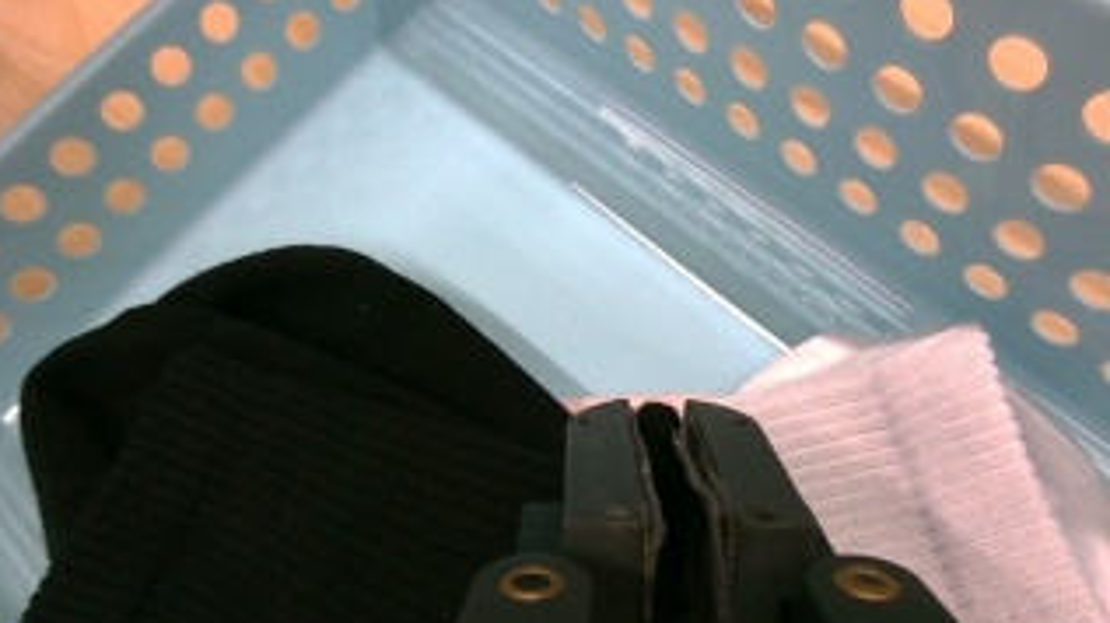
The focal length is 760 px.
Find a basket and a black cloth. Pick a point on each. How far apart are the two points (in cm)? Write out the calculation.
Basket: at (681, 180), depth: about 18.3 cm
Black cloth: at (295, 442), depth: about 15.0 cm
Difference in the image plane: about 10.1 cm
Depth difference = 18.3 - 15.0 = 3.3 cm
Total distance = sqrt(difference in the image plane^2 + depth difference^2) = sqrt(10.1^2 + 3.3^2) = 10.6 cm
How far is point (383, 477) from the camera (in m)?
0.15
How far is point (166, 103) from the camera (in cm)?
17.5
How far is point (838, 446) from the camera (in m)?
0.14
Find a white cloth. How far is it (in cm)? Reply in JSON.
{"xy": [887, 421], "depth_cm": 13.7}
